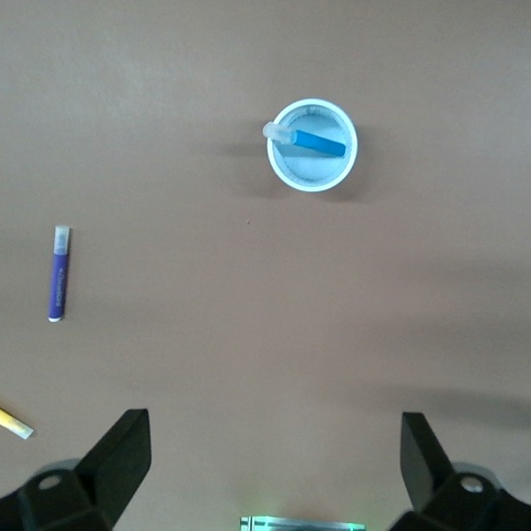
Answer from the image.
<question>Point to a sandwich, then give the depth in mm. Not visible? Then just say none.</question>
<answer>none</answer>
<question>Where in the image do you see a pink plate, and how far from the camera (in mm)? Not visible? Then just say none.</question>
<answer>none</answer>
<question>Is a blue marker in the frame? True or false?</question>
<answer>True.</answer>
